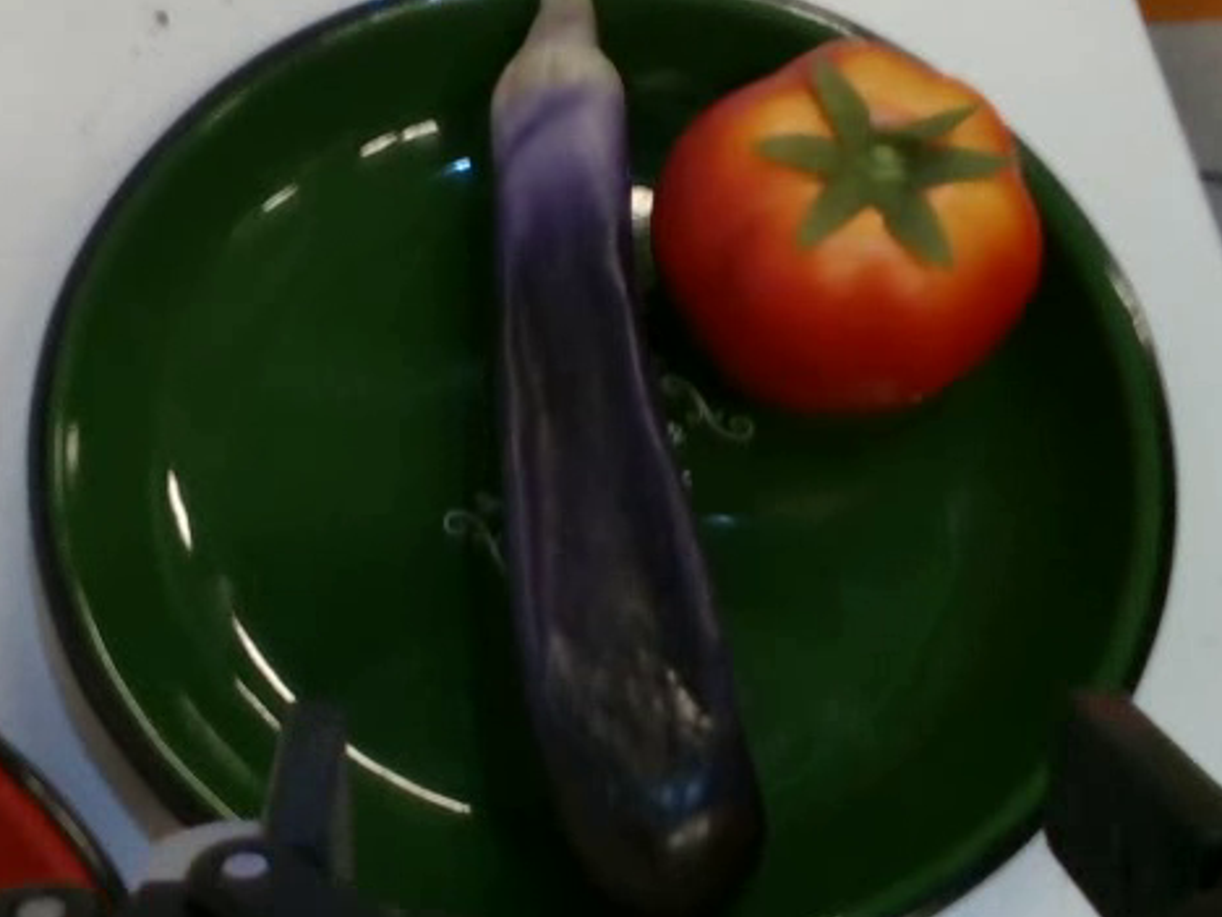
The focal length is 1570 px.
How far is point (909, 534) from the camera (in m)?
0.34
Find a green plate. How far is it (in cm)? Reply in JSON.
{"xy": [262, 458], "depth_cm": 34.4}
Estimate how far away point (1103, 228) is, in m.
0.37
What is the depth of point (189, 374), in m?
0.35
